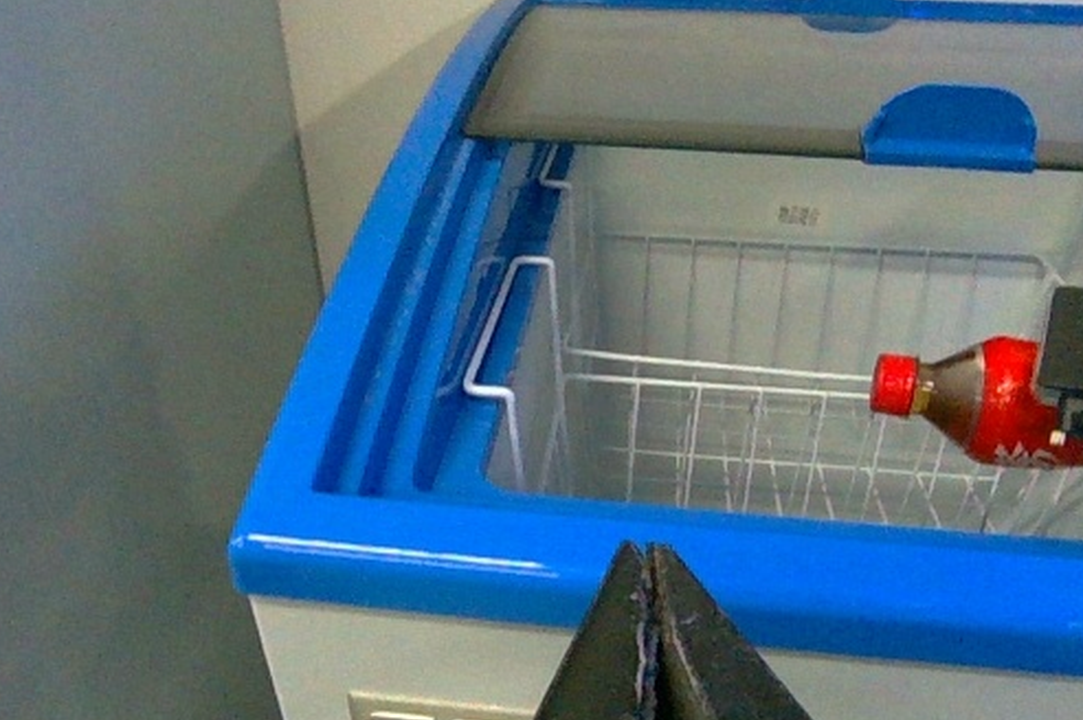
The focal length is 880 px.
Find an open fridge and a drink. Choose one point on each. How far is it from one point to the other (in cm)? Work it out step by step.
Open fridge: pixel (521, 556), depth ≈ 25.7 cm
Drink: pixel (976, 400), depth ≈ 35.0 cm
Difference across the image ≈ 18.3 cm
Depth difference = 35.0 - 25.7 = 9.3 cm
Total distance = √(difference across the image² + depth difference²) = √(18.3² + 9.3²) = 20.5 cm
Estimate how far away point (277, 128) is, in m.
0.790
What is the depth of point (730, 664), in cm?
7.8
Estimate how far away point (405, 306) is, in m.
0.359
